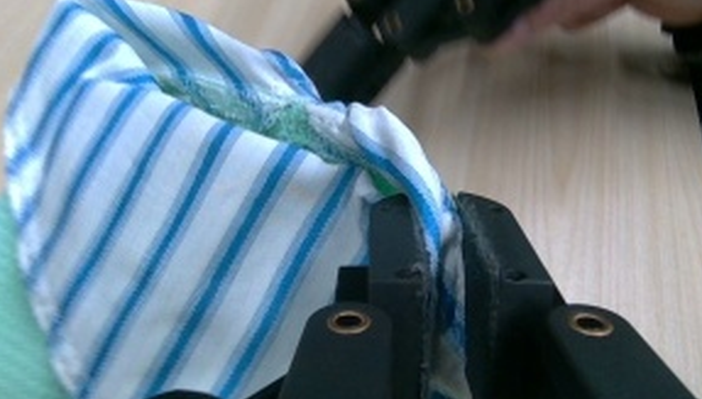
How far away from the viewer does the blue-and-white striped cloth at x=174, y=231 sit? Give it in mm. -> About 100 mm.
How far away from the viewer does the spot at pixel x=404, y=57 sit? Give it in mm. -> About 158 mm.
How far away from the viewer does the spot at pixel x=497, y=326 sit? Give it in mm. -> About 75 mm.
How far away from the viewer does the spot at pixel x=182, y=140 sit? Give it in mm. -> About 103 mm.
How far away from the viewer does the spot at pixel x=607, y=226 sit? Give it in mm. -> About 200 mm.
How far away from the viewer does the spot at pixel x=539, y=321 sit? Give it in mm. -> About 73 mm.
